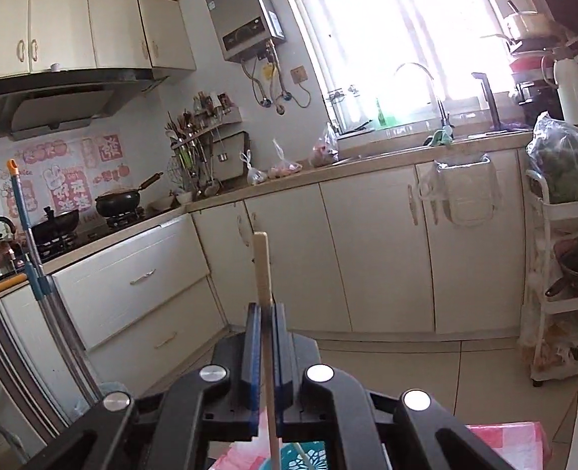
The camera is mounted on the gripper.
> Depth of point 277,130 from the viewer? Tell me briefly.
About 5.7 feet.
> closer one? point 130,232 / point 221,139
Tell me briefly.
That would be point 130,232.
> Please report the distance between the lens and point 359,333. Tell me briefly.
It's roughly 4.3 feet from the lens.
